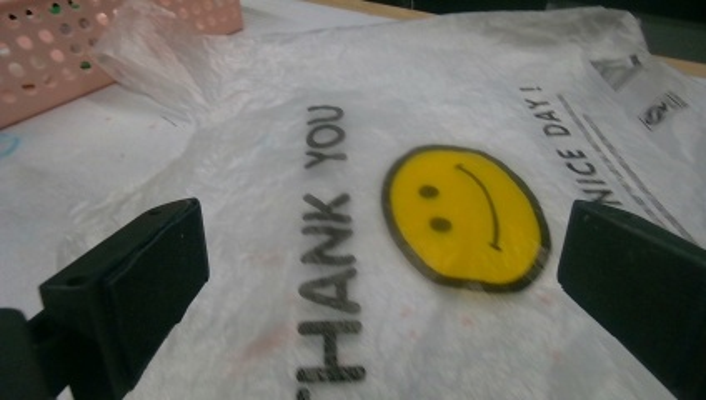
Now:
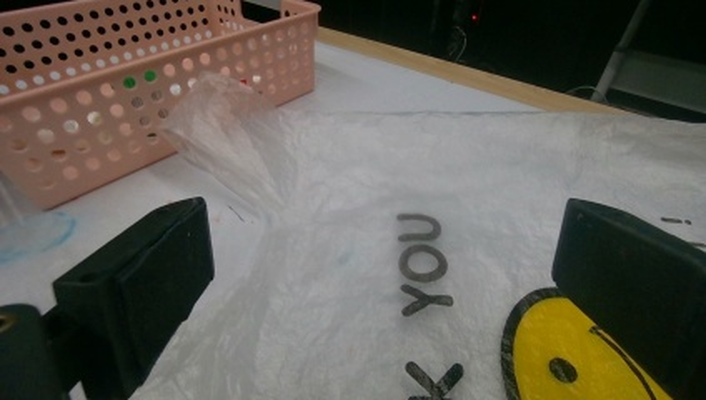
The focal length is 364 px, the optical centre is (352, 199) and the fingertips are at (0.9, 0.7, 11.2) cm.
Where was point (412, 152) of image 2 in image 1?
[322, 61]
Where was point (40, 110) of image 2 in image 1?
out of view
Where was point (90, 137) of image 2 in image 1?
[23, 61]
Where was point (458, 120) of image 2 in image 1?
[361, 31]
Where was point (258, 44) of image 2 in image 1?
out of view
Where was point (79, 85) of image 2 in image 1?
[4, 8]
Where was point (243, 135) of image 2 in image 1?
[168, 51]
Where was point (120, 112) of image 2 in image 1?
[50, 38]
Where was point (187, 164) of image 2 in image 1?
[123, 90]
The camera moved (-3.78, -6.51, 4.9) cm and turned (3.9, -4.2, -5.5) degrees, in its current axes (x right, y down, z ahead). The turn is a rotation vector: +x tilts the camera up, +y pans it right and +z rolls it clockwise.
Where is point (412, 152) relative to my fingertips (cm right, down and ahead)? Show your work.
In image 1: (322, 61)
Lens distortion: small
Without the rotation = (322, 61) rotated by (-3.9, 4.2, 5.5) degrees = (361, 88)
Disparity in y = 88 - 152 = -64 px
Pixels from centre = 88 - 199 = -111 px
Depth = (focal length * move down - pixels from centre * move ahead) / disparity = (364 * (-6.51) - (-111) * 4.9) / (-64) = (-2369.64 - (-543.9)) / (-64) = -1825.74 / (-64) = 28.5 cm
Right of the camera = (x - centre x) * depth / focal length = (412 - 352) * 28.5 / 364 = 4.7 cm
Down from the camera = (y - centre y) * depth / focal length = (152 - 199) * 28.5 / 364 = -3.7 cm
Offset = (right, down, depth) - fingertips = (4.7, -3.7, 28.5) - (0.9, 0.7, 11.2) = (3.8, -4.4, 17.3) cm
Would the fingertips close on that exact spot? no
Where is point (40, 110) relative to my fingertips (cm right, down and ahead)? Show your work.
In image 1: out of view, so can't triangulate
Estimated depth: about 22.3 cm
Right of the camera: about -19.3 cm
Down from the camera: about -5.5 cm
Offset = (right, down, depth) - fingertips = (-19.3, -5.5, 22.3) - (0.9, 0.7, 11.2) = (-20.2, -6.2, 11.1) cm
Would the fingertips close on that exact spot? no
